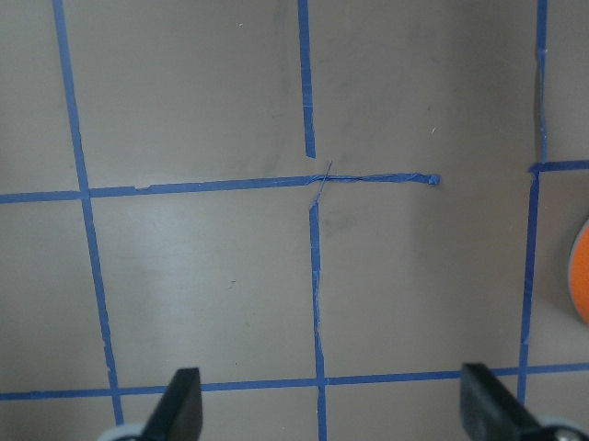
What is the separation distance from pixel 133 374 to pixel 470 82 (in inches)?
19.62

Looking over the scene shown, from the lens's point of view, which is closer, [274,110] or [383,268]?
[274,110]

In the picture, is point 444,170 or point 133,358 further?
point 133,358

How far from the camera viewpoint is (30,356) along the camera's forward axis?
50.3 cm

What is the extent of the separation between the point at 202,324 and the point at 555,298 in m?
0.405

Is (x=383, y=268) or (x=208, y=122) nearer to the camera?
(x=208, y=122)

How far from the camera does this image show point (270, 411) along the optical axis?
0.516 metres

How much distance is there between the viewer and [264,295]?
0.486m

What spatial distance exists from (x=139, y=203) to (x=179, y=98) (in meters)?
0.120

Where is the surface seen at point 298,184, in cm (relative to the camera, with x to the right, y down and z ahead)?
(0.2, -3.9, 46.0)

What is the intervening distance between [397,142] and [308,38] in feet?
0.459

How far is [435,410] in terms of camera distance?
51.6 cm

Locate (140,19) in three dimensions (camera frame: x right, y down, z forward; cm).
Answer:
(-15.6, -20.1, 42.6)

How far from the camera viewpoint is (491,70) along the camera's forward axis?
43.6 centimetres

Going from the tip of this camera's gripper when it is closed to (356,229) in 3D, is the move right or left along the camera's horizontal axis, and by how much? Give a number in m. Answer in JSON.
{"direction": "right", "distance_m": 0.054}

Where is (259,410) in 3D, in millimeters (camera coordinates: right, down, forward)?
(-45, 229, 516)

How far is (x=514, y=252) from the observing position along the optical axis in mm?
475

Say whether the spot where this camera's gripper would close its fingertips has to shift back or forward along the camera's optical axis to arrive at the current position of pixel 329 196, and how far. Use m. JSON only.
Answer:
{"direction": "forward", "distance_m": 0.303}

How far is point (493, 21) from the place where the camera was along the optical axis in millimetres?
426

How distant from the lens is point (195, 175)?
1.504 ft

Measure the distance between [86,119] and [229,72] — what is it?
0.520 ft

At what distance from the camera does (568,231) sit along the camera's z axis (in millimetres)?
470

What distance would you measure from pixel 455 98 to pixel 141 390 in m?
0.486

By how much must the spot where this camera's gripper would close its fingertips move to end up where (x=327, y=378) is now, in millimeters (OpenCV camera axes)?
(25, 130, 347)

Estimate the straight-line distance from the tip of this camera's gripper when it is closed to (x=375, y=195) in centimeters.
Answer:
32.3
